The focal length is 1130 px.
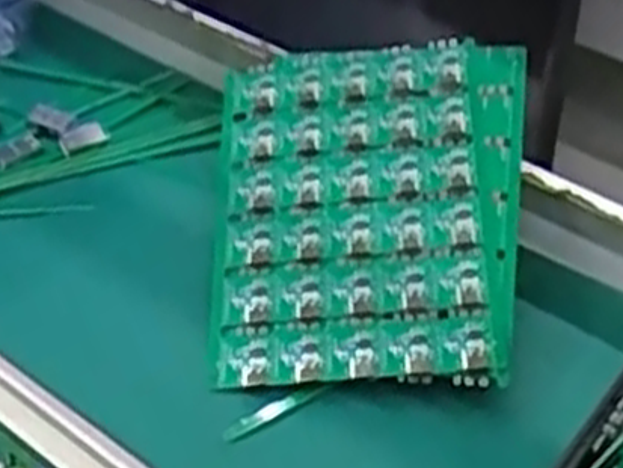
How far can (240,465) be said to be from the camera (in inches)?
17.00

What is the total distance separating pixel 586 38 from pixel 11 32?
0.324 metres

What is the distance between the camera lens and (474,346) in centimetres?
43.1

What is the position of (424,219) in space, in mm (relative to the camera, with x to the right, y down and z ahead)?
(47, -6, 472)

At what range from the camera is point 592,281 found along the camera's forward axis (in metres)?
0.474

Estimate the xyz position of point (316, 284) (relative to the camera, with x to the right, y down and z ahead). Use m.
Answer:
(0.002, 0.021, 0.467)

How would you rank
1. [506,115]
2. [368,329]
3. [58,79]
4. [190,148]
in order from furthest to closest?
[58,79] → [190,148] → [506,115] → [368,329]

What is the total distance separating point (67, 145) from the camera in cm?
57.8

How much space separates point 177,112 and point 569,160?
0.850 ft

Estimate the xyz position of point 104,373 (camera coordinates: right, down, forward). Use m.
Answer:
(-0.096, 0.065, 0.520)

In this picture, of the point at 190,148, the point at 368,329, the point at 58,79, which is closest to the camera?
the point at 368,329

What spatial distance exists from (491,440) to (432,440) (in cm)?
2.3

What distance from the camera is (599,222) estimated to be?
1.518 feet

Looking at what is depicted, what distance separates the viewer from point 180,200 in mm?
528

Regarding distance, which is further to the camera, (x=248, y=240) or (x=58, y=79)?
(x=58, y=79)

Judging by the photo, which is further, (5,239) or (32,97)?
(32,97)

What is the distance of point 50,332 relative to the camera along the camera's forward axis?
1.697 ft

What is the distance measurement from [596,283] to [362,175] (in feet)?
0.353

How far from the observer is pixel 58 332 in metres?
0.517

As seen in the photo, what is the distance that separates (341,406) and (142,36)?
0.268 m

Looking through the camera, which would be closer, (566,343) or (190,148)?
(566,343)

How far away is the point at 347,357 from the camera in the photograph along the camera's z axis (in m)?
0.441

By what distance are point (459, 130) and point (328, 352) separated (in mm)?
117
